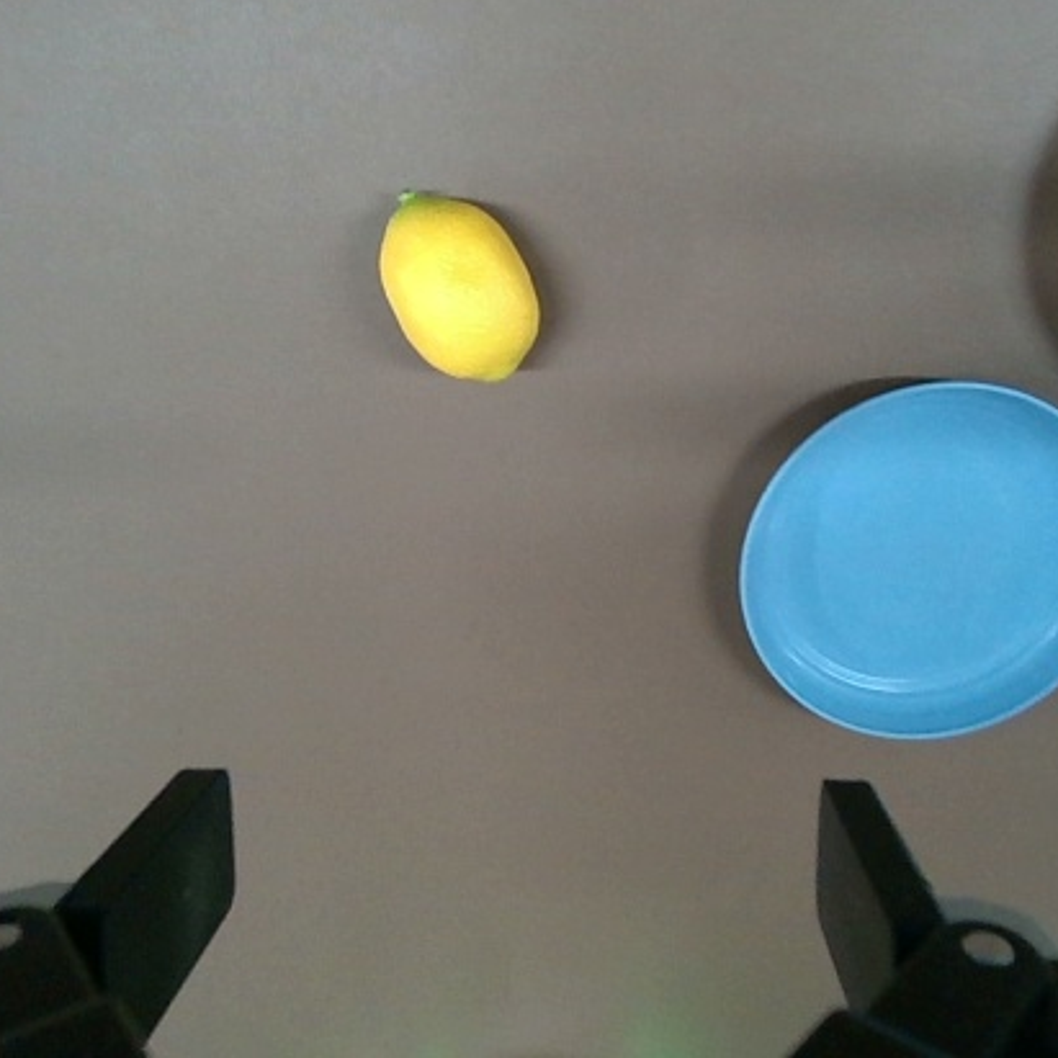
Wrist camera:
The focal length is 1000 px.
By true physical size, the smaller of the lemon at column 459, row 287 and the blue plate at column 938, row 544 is the lemon.
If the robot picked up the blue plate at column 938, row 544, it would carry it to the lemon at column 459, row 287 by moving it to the left in the frame.
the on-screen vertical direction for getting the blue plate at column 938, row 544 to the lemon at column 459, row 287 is up
